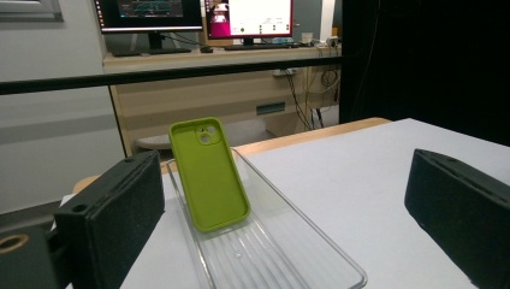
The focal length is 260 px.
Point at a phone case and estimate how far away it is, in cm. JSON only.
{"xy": [217, 200], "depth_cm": 33.5}
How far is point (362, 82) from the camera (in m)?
1.566
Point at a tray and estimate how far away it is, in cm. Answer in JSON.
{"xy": [271, 252], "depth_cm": 28.9}
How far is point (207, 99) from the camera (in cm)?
154.8
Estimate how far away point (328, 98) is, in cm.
191.0
